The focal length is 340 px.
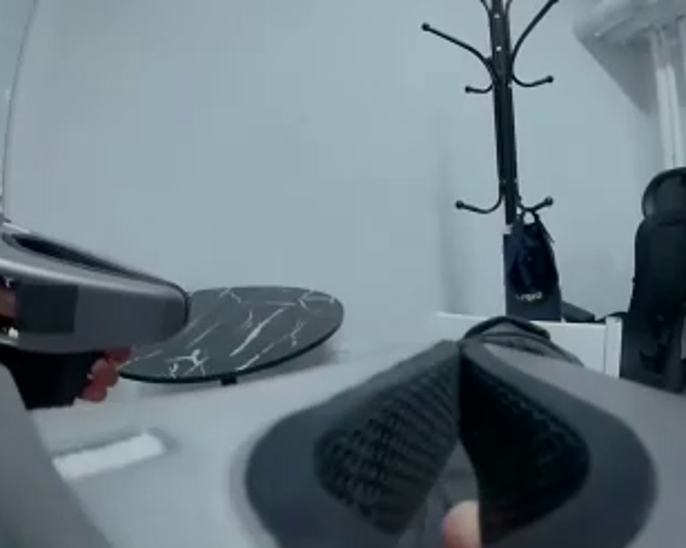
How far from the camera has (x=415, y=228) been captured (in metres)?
1.485

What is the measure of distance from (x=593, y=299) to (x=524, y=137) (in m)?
1.010

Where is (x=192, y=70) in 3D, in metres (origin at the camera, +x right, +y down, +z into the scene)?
(-0.728, -0.838, 1.363)

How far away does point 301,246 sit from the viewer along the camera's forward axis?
1.512m

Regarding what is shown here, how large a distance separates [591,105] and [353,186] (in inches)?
54.83

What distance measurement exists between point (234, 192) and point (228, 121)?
30.5cm

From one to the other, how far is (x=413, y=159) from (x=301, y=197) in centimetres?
51.3

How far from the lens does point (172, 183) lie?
1472 millimetres

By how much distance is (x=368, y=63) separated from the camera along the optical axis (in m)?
1.330

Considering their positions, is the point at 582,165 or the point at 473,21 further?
the point at 582,165

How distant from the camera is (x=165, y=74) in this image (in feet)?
4.498

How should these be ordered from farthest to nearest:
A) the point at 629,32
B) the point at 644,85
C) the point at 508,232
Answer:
the point at 644,85
the point at 629,32
the point at 508,232

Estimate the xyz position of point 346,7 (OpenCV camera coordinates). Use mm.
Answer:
(-68, -1191, 1275)

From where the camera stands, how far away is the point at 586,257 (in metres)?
1.511

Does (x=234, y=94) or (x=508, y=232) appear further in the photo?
(x=234, y=94)

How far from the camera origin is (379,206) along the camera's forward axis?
1467 mm

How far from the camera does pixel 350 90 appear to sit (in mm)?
1359

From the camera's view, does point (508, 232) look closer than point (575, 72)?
Yes

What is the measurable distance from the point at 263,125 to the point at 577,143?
1581mm

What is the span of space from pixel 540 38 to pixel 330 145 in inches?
49.63

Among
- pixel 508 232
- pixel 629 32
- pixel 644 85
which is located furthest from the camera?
pixel 644 85

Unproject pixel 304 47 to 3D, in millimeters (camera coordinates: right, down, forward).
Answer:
(-233, -967, 1323)

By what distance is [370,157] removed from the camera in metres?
1.420
